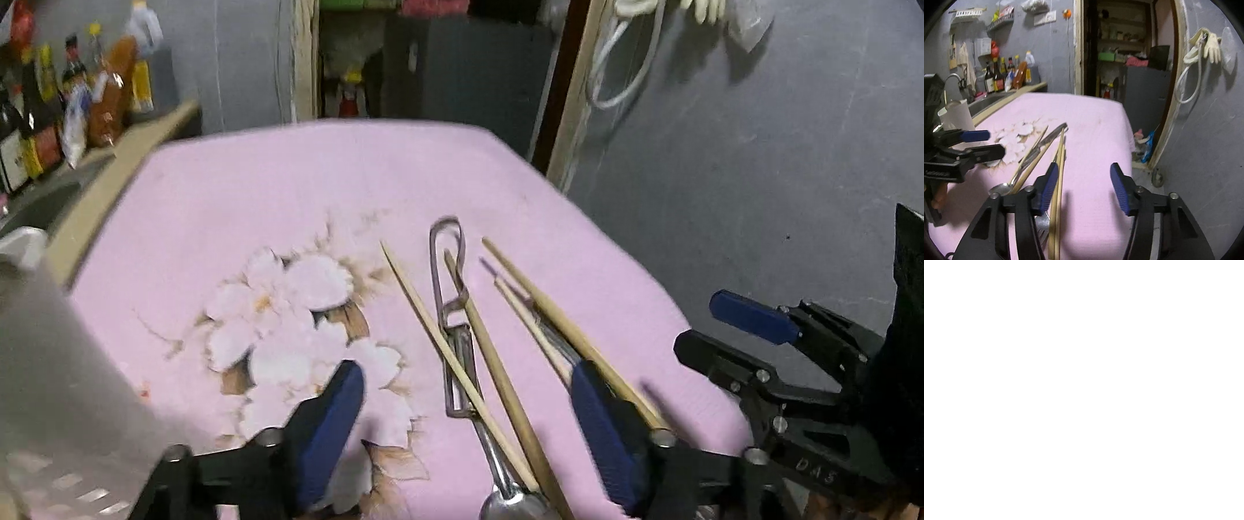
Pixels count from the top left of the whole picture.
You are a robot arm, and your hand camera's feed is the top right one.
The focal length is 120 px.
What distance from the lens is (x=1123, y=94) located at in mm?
1161

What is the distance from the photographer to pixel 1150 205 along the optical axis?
0.185 feet

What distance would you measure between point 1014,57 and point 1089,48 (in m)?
1.008

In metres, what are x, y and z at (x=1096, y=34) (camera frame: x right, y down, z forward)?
(0.202, -1.432, 1.336)

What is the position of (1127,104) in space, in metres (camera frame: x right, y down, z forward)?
(0.437, -0.282, 1.116)

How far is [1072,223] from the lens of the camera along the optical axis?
122 mm

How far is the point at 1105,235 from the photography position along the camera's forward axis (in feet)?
0.352

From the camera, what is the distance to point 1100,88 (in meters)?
1.818

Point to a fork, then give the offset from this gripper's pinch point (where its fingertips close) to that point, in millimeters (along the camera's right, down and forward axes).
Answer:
[1042,222], offset (-52, 75, -10)

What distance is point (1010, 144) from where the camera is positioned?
0.247 meters

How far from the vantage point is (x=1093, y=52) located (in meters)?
1.421

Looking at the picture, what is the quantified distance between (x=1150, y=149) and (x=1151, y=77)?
692 mm

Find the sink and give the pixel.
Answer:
(988, 99)

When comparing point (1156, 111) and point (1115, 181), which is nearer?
point (1115, 181)

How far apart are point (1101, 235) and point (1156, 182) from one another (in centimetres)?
103.9

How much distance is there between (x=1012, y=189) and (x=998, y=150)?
0.077 meters

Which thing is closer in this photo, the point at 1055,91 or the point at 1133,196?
the point at 1133,196

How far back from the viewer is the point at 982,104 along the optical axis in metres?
0.662

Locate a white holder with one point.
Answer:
(957, 115)
